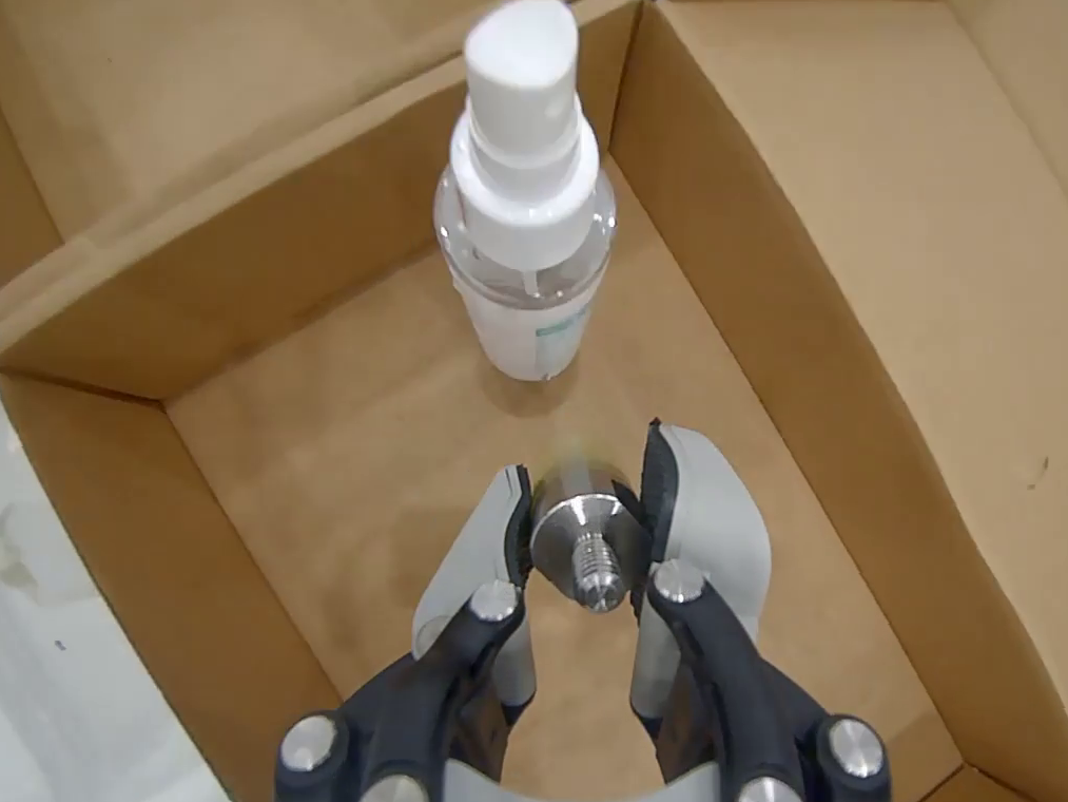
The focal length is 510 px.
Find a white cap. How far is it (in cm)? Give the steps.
Position in the image: (525, 150)
Edges: (498, 6), (543, 267)
Apparent size = sqrt((543 - 498)**2 + (267 - 6)**2) = 265 px
Real size ~ 4.2 cm
Distance = focal length * real size / apparent size = 510 * 4.2 / 265 = 8.1 cm
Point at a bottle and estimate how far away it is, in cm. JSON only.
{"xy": [525, 208], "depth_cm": 8.8}
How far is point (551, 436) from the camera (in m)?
0.204
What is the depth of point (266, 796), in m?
0.138
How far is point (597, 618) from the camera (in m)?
0.204
